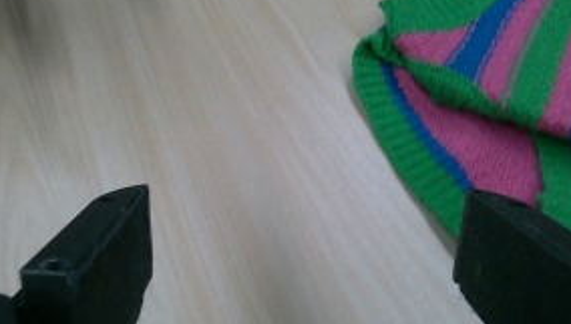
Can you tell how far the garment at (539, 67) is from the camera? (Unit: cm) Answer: Approx. 20.8 centimetres
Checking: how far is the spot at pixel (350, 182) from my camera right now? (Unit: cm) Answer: Approx. 20.1 centimetres
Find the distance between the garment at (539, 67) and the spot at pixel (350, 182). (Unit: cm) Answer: Approx. 10.1 centimetres
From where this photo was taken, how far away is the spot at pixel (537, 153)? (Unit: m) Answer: Approx. 0.198 metres
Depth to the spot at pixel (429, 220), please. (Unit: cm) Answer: Approx. 19.2 centimetres
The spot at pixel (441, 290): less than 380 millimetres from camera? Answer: Yes
